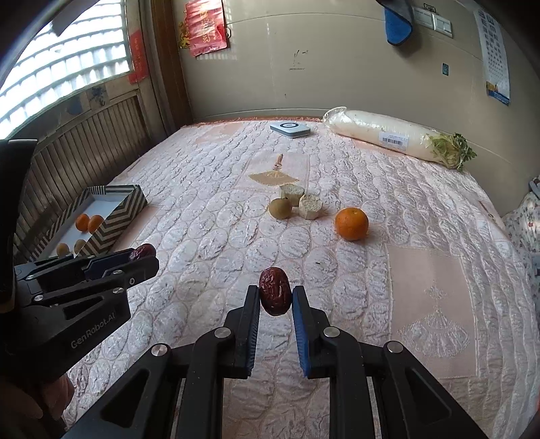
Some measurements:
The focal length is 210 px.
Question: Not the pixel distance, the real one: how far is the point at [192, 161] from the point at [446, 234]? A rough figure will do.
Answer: 0.44m

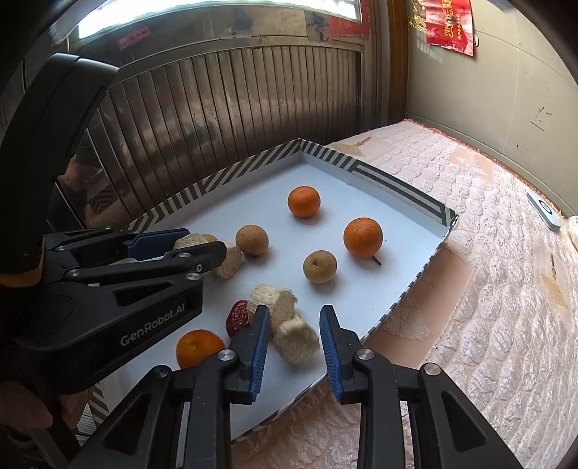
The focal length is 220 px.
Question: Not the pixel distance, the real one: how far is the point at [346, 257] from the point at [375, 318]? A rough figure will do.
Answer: 0.06m

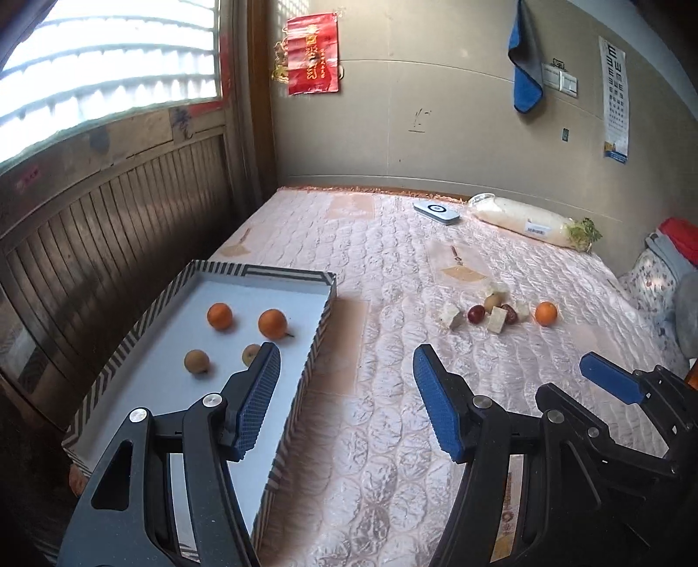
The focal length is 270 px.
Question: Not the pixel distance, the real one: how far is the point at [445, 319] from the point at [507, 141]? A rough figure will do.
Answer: 0.76m

